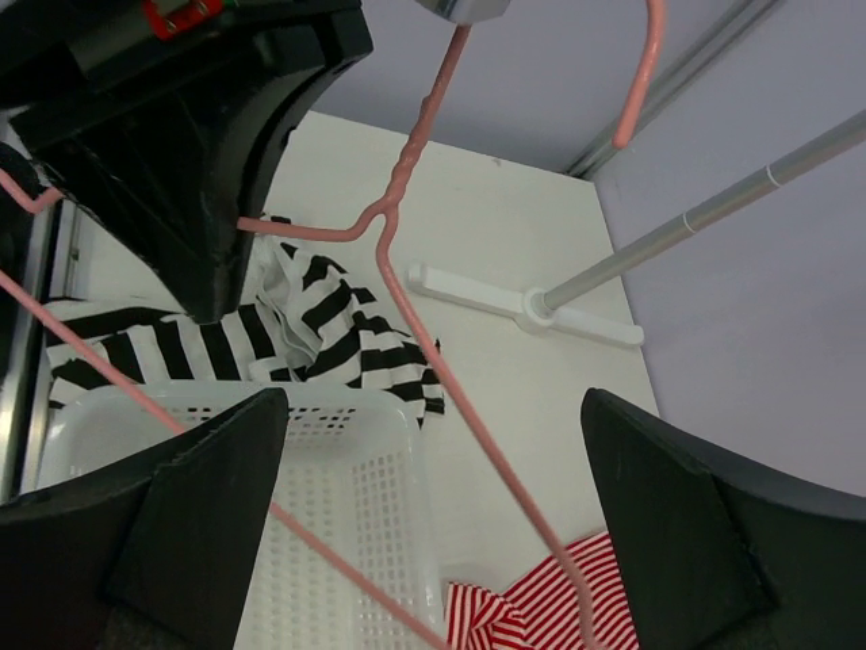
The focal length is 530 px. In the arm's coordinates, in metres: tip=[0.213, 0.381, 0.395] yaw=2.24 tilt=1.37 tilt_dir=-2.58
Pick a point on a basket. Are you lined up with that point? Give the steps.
Basket: pixel (353, 484)
Going straight down, the gripper lands at: (229, 537)
Error right in the image: about 0.102 m
Error up in the image: about 0.051 m
Image right, in the arm's axes = (cos(yaw), sin(yaw)) = (cos(2.24), sin(2.24)) = (-0.620, 0.784)
Image up, in the arm's axes = (-sin(yaw), cos(yaw)) = (-0.784, -0.620)
Move = error right * image right + error up * image up = 0.102 * (-0.620, 0.784) + 0.051 * (-0.784, -0.620) = (-0.103, 0.048) m
New position = tip + move = (0.213, 0.381) + (-0.103, 0.048) = (0.110, 0.429) m
Distance to move = sqrt((-0.103)^2 + 0.048^2) = 0.114 m
Lined up (within 0.02 m)? 0.114 >= 0.02, so no
